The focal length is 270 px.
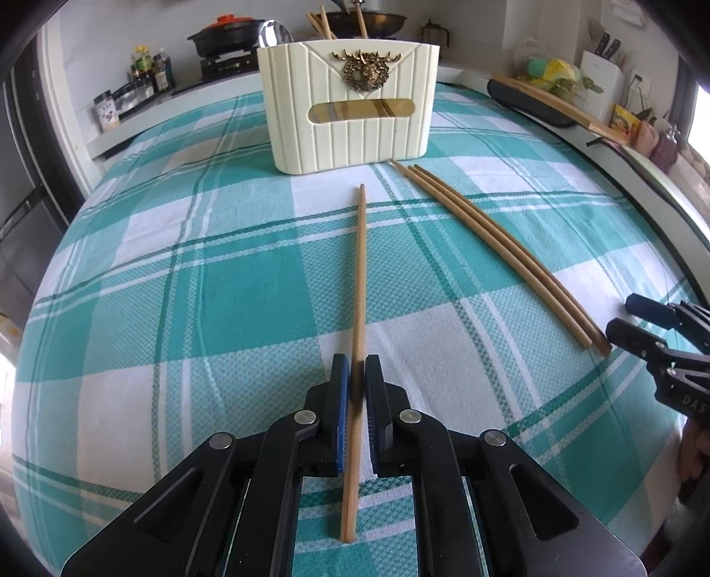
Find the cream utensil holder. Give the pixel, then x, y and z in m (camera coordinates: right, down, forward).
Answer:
[350,111], at (-0.002, -0.155, 0.196)

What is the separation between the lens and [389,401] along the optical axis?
0.090 metres

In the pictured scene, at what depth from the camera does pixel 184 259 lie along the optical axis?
173 mm

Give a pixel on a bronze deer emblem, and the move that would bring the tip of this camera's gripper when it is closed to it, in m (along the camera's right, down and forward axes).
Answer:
(364, 66), offset (0.010, -0.213, 0.031)

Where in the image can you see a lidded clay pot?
(231, 31)

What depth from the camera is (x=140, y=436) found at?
99 millimetres

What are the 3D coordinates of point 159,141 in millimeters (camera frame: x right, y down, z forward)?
(-367, -288, 364)

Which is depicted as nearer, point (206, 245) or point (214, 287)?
point (214, 287)

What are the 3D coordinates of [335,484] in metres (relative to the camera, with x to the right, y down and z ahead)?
(-0.007, 0.081, 0.096)

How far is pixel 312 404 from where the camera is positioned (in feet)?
0.295

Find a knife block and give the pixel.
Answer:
(603, 75)

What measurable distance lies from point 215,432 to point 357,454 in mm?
68

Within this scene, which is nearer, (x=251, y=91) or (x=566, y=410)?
(x=566, y=410)

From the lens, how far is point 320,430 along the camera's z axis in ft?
0.253

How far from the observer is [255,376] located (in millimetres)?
125

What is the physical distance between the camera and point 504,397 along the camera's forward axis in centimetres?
11.5

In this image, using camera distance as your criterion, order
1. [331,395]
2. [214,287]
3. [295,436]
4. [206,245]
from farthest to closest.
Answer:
[206,245] > [214,287] > [331,395] > [295,436]

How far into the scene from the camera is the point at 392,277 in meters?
0.161

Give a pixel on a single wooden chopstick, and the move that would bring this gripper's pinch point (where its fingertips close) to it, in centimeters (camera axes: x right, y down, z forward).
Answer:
(360, 284), offset (0.5, -4.0, 2.5)

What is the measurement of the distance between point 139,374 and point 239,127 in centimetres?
37.6

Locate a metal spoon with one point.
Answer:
[275,33]

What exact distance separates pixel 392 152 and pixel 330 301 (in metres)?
0.175

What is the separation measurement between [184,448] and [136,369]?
6.0 cm
